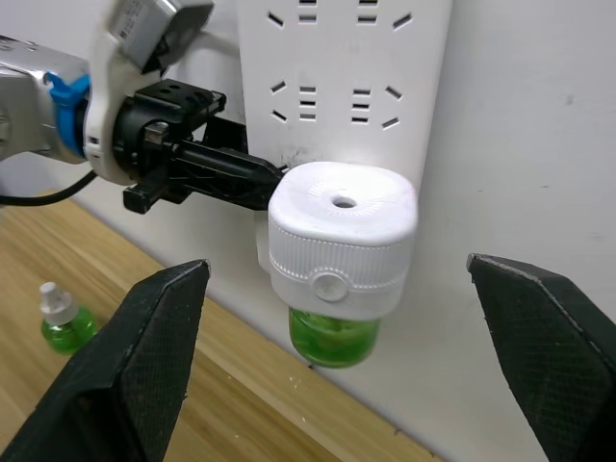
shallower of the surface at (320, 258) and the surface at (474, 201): the surface at (320, 258)
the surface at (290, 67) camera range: 15.6 centimeters
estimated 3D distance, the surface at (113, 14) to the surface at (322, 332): 15.8 centimeters
